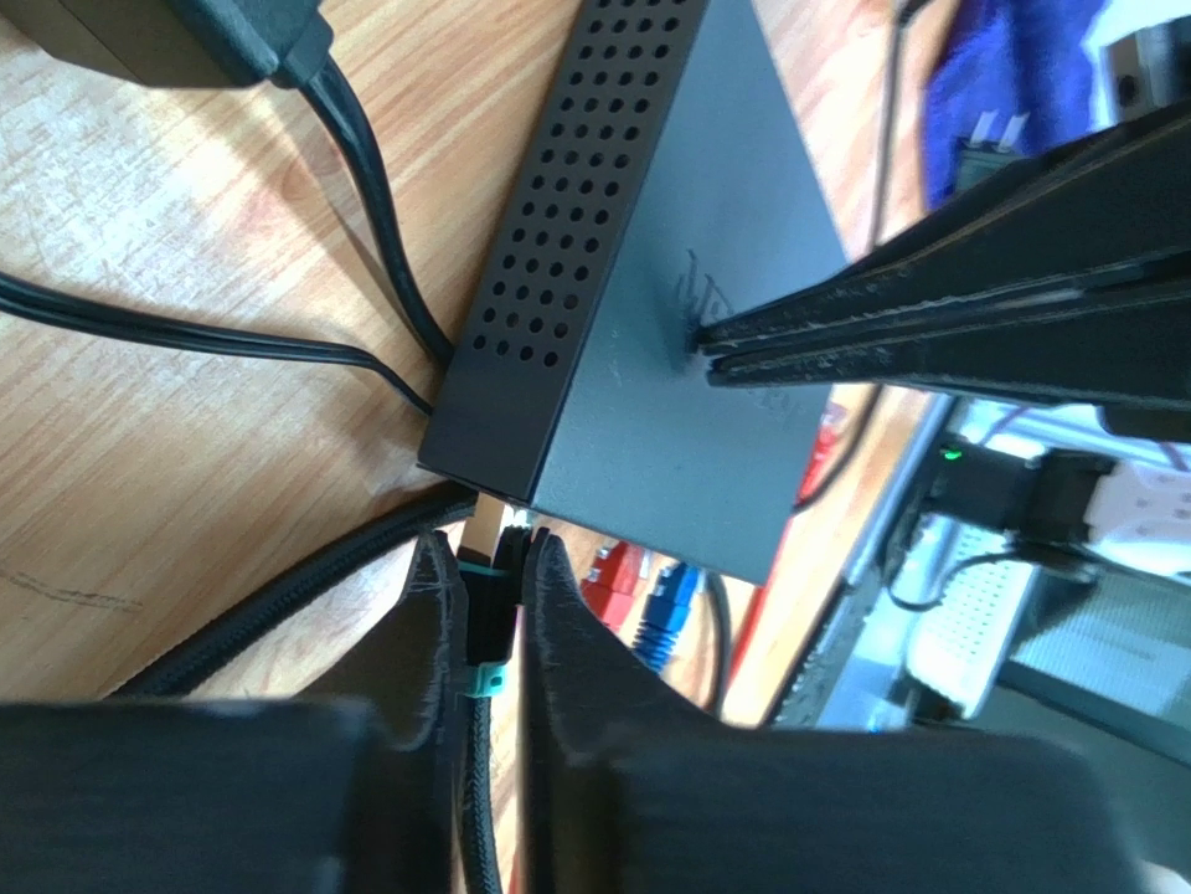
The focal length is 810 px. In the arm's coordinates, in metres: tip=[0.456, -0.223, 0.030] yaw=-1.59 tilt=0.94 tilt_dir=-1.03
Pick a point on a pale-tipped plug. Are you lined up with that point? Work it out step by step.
Pale-tipped plug: at (495, 523)
Spot straight below the gripper: (427, 524)
Offset right in the image ≈ -0.007 m, after correcting for the viewing angle (in raw pixels, the point is right of the landing spot)
Offset up in the image ≈ 0.013 m
Image right, in the arm's axes = (cos(yaw), sin(yaw)) = (cos(-1.59), sin(-1.59)) = (-0.019, -1.000)
Image up, in the arm's axes = (-sin(yaw), cos(yaw)) = (1.000, -0.019)
Move = offset right · image right + offset up · image up = -0.007 · (-0.019, -1.000) + 0.013 · (1.000, -0.019) = (0.013, 0.007) m
New position = tip + move = (0.456, -0.223) + (0.013, 0.007) = (0.469, -0.216) m
Length of the move = √(0.013² + 0.007²) = 0.015 m
Lined up (within 0.02 m)? 0.015 < 0.02, so yes
